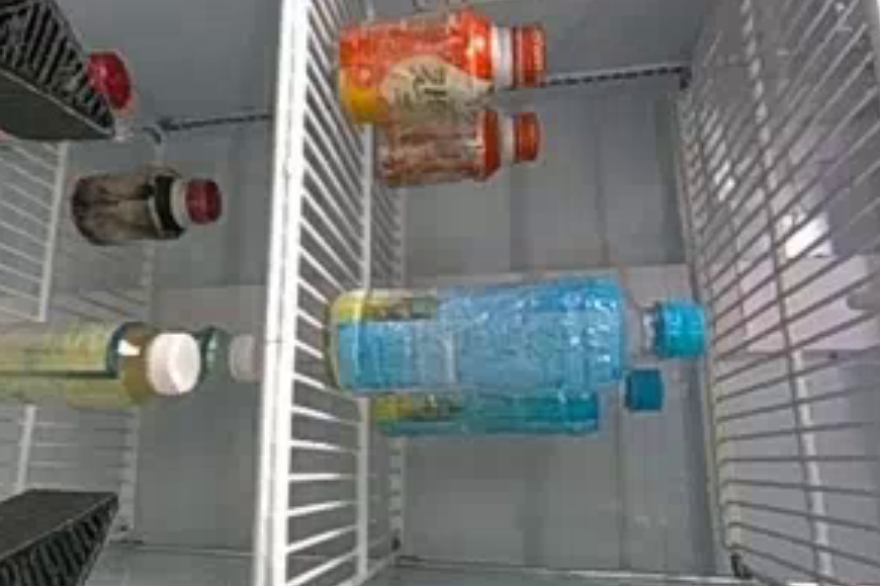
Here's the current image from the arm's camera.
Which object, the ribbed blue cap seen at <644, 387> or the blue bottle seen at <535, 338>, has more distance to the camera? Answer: the ribbed blue cap
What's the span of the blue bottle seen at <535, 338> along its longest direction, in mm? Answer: about 203 mm
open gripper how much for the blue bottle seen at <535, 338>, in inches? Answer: about 2.3 in
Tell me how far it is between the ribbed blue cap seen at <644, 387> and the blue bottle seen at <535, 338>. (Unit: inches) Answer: about 6.0 in
